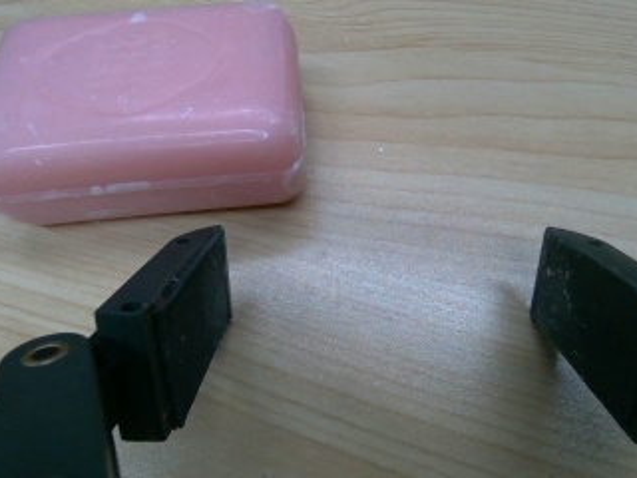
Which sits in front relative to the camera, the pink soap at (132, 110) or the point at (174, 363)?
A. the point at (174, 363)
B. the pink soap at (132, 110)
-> A
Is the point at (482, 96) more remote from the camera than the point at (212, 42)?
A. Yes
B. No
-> A
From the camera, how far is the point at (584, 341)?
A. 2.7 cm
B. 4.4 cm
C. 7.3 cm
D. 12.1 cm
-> C
